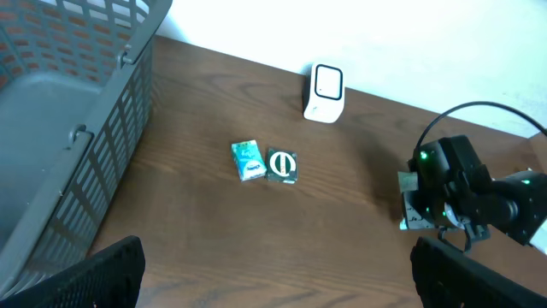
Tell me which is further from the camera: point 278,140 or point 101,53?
point 278,140

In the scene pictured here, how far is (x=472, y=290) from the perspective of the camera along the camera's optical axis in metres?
0.064

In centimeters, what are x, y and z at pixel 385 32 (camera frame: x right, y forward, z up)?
(25.7, 64.0, 28.2)

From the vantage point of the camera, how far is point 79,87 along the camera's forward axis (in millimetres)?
550

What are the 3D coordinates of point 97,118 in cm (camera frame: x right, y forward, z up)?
(-17.4, 27.0, 3.5)

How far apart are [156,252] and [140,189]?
0.383ft

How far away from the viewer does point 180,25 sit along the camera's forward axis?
0.657 m

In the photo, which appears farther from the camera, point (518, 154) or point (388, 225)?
point (518, 154)

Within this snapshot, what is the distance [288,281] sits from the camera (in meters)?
0.496

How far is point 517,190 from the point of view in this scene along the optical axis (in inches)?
11.90

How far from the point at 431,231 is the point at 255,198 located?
0.416 metres

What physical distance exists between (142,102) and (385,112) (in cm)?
62.8

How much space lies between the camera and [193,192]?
522 mm

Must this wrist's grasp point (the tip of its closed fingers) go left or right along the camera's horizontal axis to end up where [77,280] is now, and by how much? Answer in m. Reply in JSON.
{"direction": "left", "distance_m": 0.049}

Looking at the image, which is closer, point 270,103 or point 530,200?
point 530,200

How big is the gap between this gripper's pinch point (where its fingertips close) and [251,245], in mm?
434

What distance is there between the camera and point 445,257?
0.076 metres

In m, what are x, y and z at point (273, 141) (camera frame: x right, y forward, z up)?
(-0.003, 0.629, 0.029)

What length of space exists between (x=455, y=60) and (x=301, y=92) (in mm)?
391

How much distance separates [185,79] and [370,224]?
0.528m

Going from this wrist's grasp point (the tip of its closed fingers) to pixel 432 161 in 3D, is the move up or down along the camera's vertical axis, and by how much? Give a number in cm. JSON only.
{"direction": "up", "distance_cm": 2.4}

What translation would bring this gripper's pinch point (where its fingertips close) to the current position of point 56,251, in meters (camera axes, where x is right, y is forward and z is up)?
(-0.230, 0.195, -0.069)

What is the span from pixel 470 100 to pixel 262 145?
637mm

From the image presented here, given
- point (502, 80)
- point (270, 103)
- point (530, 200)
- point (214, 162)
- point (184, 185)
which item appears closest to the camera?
point (530, 200)

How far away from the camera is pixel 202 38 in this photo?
0.685 m

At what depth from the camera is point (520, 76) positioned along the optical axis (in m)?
0.717

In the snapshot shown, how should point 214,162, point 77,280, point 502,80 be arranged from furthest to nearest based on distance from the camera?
1. point 502,80
2. point 214,162
3. point 77,280
